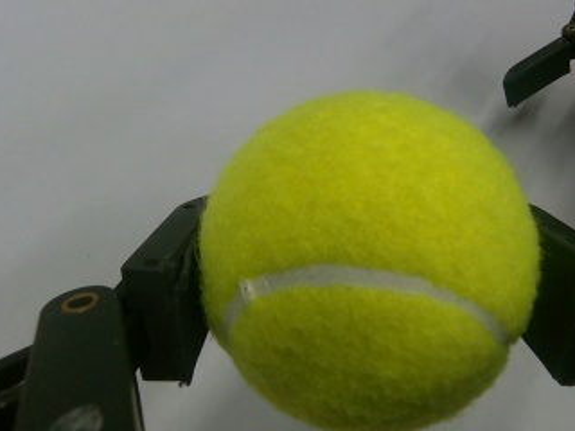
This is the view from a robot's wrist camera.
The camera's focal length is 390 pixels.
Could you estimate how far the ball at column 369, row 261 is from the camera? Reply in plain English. The camera sees the ball at column 369, row 261 at a depth of 45 mm.
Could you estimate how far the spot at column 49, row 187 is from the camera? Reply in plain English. The camera sees the spot at column 49, row 187 at a depth of 187 mm.
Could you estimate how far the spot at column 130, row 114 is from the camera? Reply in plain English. The camera sees the spot at column 130, row 114 at a depth of 210 mm.
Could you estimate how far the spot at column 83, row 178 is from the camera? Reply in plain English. The camera sees the spot at column 83, row 178 at a depth of 191 mm.
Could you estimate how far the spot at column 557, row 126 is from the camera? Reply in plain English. The camera sees the spot at column 557, row 126 at a depth of 264 mm.
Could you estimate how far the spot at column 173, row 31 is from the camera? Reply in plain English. The camera sees the spot at column 173, row 31 at a depth of 240 mm.
